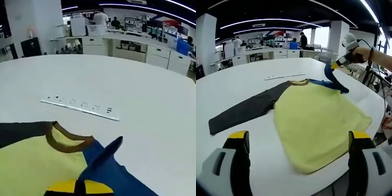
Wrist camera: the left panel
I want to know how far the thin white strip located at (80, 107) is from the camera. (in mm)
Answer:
392 mm
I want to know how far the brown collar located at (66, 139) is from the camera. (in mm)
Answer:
283 mm
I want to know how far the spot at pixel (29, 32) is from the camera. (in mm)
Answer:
2088 mm
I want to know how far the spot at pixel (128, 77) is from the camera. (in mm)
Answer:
589 mm
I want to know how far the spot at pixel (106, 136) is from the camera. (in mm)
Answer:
301 mm
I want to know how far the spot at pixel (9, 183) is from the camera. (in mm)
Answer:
166 mm
